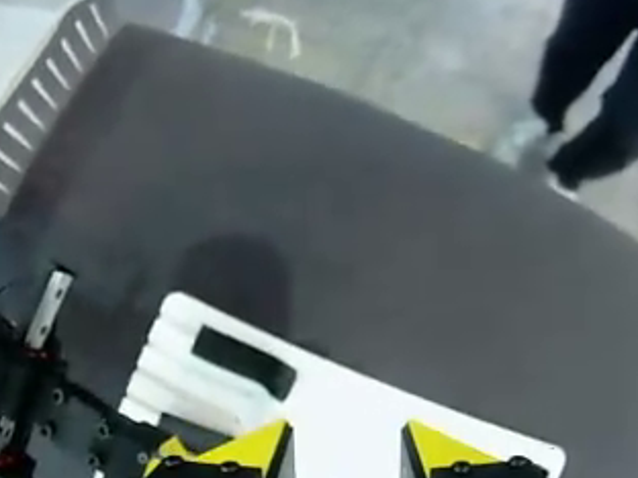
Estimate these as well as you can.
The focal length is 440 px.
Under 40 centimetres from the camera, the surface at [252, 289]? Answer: yes
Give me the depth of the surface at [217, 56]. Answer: ~32.4 centimetres
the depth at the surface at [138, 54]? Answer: ~32.7 centimetres
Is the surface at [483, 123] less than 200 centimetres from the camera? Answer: yes
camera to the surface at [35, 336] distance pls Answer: ~12.6 centimetres
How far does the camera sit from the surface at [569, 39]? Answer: ~61.6 centimetres
